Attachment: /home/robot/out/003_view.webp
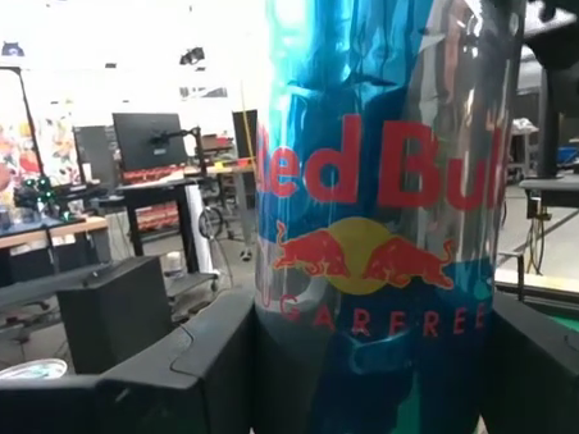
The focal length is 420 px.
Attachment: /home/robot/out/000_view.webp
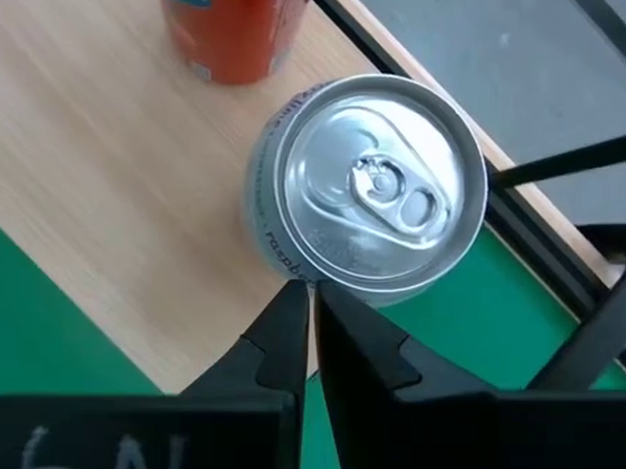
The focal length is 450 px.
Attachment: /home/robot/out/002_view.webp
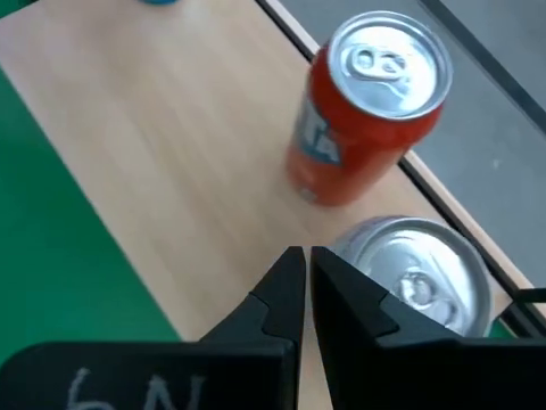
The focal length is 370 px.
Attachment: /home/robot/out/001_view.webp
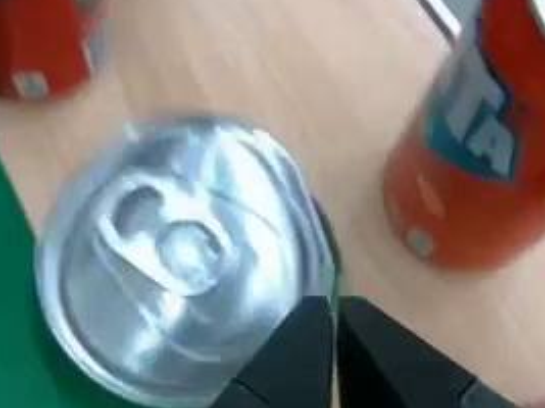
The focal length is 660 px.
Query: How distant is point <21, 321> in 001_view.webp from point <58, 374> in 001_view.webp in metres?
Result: 0.03 metres.
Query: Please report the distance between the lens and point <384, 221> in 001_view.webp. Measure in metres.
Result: 0.26 metres.
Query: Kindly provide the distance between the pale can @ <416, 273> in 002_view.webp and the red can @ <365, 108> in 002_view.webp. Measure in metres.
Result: 0.07 metres.
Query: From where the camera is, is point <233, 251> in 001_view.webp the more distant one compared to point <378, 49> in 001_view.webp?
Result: No.
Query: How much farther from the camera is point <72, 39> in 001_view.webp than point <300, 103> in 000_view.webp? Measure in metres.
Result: 0.11 metres.
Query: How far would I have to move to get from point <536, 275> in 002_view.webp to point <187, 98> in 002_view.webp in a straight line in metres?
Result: 1.30 metres.
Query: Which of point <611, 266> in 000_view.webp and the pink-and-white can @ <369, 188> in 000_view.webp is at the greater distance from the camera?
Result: Point <611, 266> in 000_view.webp.
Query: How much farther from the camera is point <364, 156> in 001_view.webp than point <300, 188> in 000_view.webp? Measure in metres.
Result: 0.15 metres.
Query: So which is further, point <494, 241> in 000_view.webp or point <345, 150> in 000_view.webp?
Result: Point <494, 241> in 000_view.webp.
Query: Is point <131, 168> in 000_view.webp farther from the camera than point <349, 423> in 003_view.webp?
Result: Yes.
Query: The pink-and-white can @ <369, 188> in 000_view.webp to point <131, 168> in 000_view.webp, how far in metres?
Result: 0.14 metres.
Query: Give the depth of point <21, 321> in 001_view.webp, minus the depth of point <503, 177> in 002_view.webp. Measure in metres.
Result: -0.97 metres.
